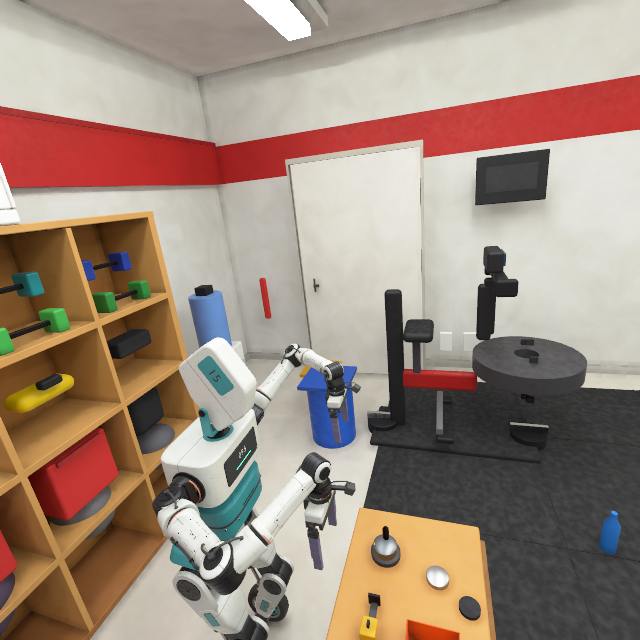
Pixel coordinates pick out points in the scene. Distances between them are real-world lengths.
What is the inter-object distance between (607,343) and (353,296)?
2545 millimetres

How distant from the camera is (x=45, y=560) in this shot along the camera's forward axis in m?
1.678

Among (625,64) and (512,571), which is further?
(625,64)

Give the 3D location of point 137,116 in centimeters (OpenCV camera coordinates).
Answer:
(-158.1, -176.3, 317.3)

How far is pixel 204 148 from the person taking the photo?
395.4cm

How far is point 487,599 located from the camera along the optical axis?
3.726 ft

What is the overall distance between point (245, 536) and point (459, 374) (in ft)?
7.707

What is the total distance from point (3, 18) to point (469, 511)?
4.150 m

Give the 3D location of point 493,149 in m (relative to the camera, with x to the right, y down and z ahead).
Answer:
(1.591, -1.563, 3.358)

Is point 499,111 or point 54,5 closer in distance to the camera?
point 54,5

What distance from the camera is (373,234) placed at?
142.35 inches

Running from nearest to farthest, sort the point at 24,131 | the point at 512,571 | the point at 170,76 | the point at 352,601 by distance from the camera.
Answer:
the point at 352,601 → the point at 512,571 → the point at 24,131 → the point at 170,76

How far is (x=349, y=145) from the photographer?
3708 mm

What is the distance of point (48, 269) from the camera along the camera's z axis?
1834 millimetres

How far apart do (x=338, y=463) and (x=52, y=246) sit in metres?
2.327

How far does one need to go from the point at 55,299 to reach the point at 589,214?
414.2cm

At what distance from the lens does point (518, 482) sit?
2482mm

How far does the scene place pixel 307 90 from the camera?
3.657 metres

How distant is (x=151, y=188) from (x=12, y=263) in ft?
5.615

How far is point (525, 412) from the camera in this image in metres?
3.198

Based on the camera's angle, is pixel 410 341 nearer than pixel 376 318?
Yes

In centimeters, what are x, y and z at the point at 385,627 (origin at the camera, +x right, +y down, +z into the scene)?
(18.7, 88.0, 104.8)

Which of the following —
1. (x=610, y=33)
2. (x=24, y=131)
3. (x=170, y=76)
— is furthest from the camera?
(x=170, y=76)
